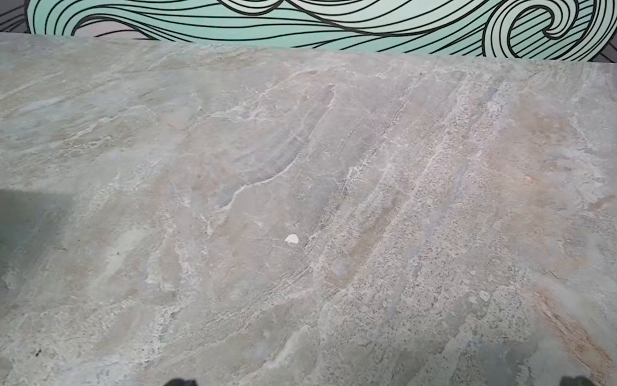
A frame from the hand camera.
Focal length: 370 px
the spot at column 211, row 92 range from camera (millimeters) = 358
closer one (the spot at column 366, row 72, the spot at column 596, row 370) = spot at column 596, row 370
the spot at column 463, row 97 / the spot at column 611, row 85 distance (millimeters) = 153
the spot at column 525, row 54 depth (millimeters) = 406
camera depth of the spot at column 463, row 97 (millimeters) = 324
depth of the spot at column 117, row 114 (millimeters) = 344
the spot at column 611, row 85 distance from lens (millimeters) = 321
real distance the spot at column 525, row 54 to the spot at column 596, row 370 (millimeters) = 357
